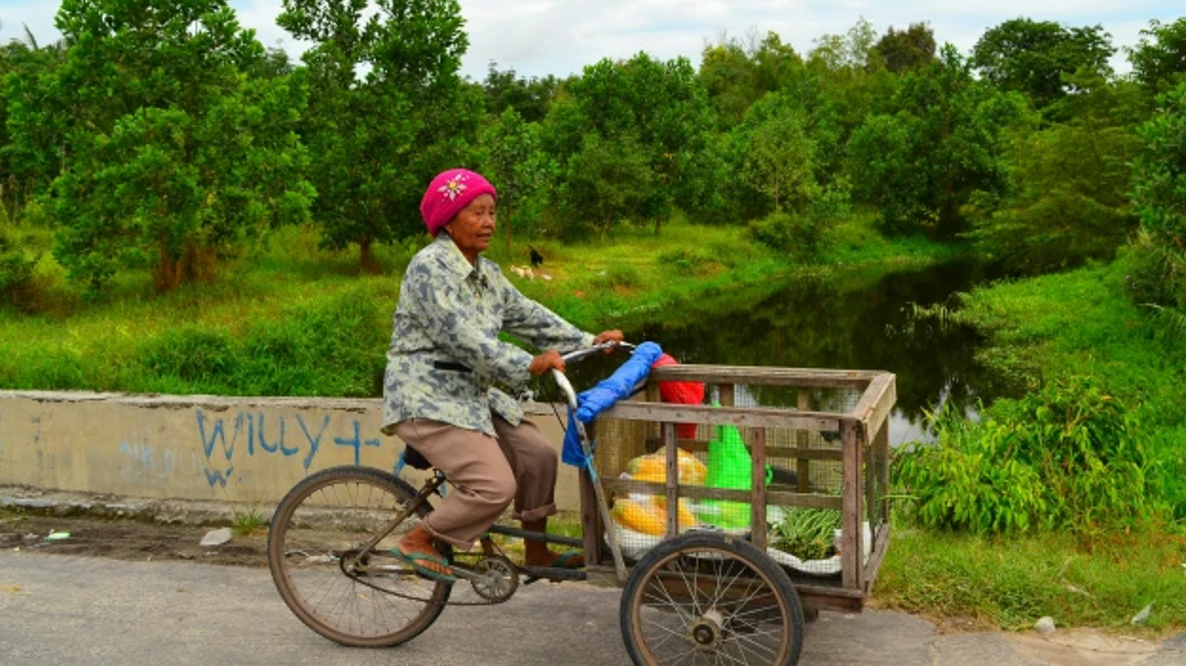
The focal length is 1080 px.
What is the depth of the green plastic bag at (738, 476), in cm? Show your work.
Edge pixels: (734, 426), (726, 529)
True span ≈ 37.9 cm
Apparent span = √((734 - 726)² + (529 - 426)²) = 103 px
Depth = focal length × true span / apparent span = 1080 × 37.9 / 103 = 397.4 cm
